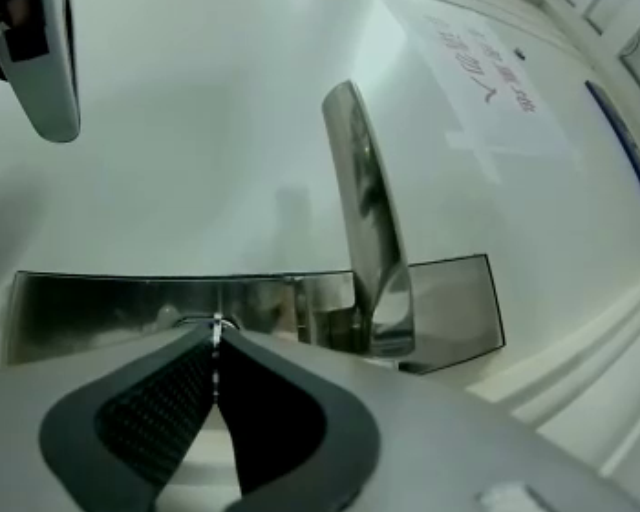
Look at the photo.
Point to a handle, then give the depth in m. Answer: (362, 209), 0.12m
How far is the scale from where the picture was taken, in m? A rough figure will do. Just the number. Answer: no scale in view
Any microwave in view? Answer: no
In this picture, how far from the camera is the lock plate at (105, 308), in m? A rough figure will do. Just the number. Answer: 0.13
